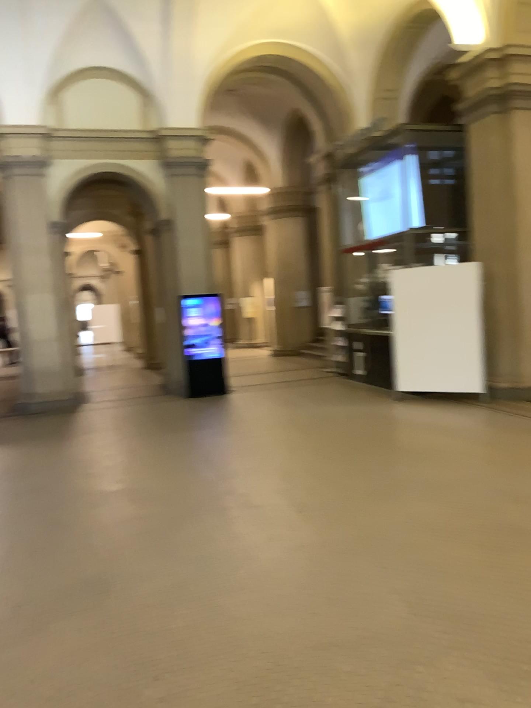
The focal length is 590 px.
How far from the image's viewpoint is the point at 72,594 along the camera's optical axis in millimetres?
3369

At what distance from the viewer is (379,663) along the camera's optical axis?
254cm

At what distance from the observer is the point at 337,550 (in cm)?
367

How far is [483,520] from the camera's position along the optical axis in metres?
4.00

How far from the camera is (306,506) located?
4.45 metres

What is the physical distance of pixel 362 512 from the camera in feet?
14.0

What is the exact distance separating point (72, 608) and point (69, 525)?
4.17ft

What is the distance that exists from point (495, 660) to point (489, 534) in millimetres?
1367

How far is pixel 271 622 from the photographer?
291 cm

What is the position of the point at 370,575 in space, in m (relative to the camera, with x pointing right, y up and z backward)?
(0.60, -1.28, -3.32)

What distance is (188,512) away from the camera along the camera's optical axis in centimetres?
453

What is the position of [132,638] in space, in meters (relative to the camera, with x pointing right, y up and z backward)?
(-0.64, -1.42, -2.87)

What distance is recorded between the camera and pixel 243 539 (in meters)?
3.94

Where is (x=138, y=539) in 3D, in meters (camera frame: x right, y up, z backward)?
(-0.87, -1.33, -4.08)
